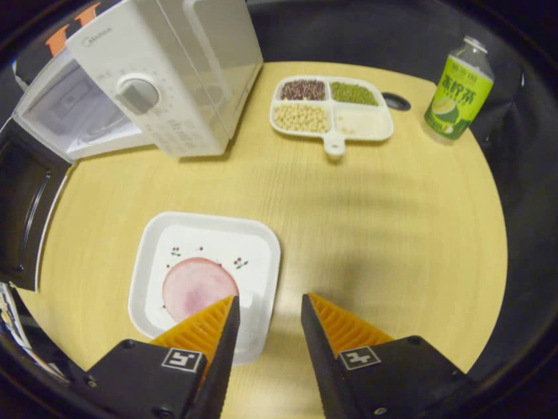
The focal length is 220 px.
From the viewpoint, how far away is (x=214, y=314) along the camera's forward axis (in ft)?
0.389

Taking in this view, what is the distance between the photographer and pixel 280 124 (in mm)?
288

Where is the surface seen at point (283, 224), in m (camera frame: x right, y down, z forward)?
(0.006, 0.019, 0.244)

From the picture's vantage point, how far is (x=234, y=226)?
0.763 feet

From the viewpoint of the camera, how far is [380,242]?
0.223 meters

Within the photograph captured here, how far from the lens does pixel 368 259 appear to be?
217 millimetres

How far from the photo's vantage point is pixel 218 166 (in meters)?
0.284

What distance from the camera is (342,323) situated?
0.353ft

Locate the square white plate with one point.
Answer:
(205, 236)

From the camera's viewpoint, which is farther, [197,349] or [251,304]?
[251,304]

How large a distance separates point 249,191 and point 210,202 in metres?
0.052

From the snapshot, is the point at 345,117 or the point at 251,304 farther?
the point at 345,117

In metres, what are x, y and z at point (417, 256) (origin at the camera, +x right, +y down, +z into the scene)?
(0.166, 0.061, 0.209)

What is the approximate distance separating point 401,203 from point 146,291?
35.2 cm

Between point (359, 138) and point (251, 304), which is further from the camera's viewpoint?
point (359, 138)

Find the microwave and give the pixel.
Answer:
[167, 65]

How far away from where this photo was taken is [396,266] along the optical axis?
0.684 ft

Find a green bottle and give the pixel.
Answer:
(459, 95)

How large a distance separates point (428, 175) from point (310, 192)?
18.5 cm

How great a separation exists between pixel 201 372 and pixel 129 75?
0.845 ft
